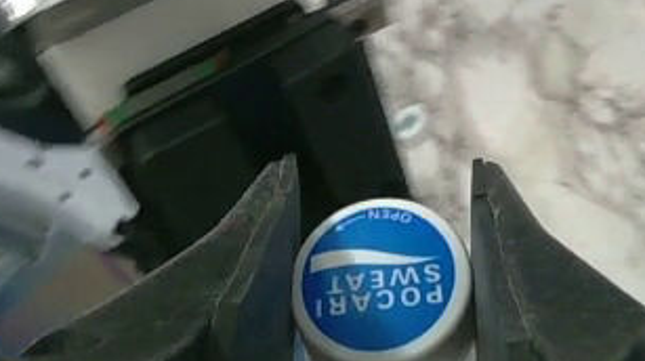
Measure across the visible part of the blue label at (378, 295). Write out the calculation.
Physical size ≈ 2.0 cm
Edges: (378, 208), (378, 351)
Size in pixels = 351 - 208 = 143 px
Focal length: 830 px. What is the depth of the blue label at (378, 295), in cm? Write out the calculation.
Distance from the camera = focal length * physical size / size in pixels = 830 * 2.0 / 143 = 11.6 cm
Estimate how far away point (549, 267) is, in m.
0.09
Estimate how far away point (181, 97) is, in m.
0.19
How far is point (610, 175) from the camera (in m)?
0.52
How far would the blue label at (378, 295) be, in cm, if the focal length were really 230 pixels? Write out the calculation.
Distance from the camera = focal length * physical size / size in pixels = 230 * 2.0 / 143 = 3.2 cm
